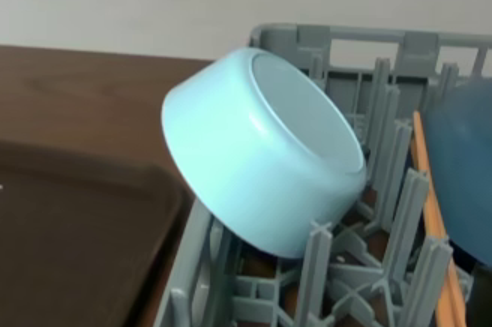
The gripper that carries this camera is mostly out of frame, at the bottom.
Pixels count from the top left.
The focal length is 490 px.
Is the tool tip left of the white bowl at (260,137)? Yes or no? yes
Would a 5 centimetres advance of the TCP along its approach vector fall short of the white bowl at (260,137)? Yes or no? yes
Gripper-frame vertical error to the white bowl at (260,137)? 2.1 centimetres down
